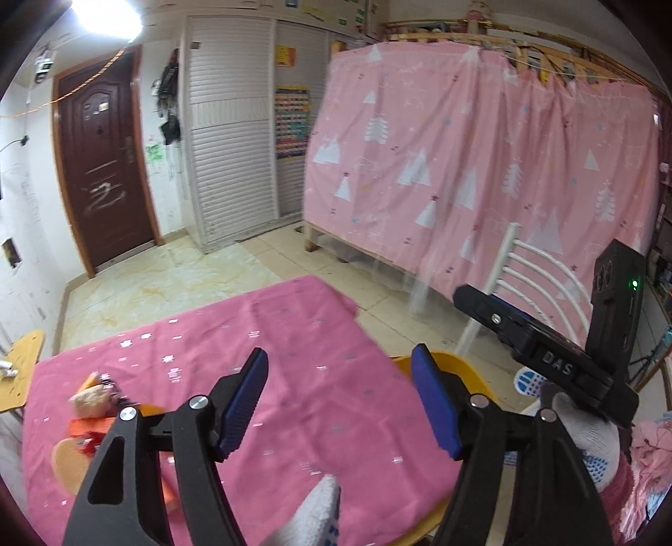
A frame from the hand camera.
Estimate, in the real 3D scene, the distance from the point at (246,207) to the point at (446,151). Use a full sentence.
Taking depth into account, the point at (246,207) and the point at (446,151) are 164 centimetres apart.
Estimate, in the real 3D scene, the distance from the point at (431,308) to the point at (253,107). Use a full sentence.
Taking depth into account, the point at (431,308) and the point at (253,107) are 195 centimetres apart.
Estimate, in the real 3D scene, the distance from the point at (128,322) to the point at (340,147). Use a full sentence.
Taking depth into account, the point at (128,322) and the point at (340,147) are 179 centimetres apart.
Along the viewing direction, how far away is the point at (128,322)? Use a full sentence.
From where the picture was taken, the point at (128,322) is about 128 centimetres away.
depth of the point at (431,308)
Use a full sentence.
The range from the camera to the point at (431,308) is 138 centimetres.
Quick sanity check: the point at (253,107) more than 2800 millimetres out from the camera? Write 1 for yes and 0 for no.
0
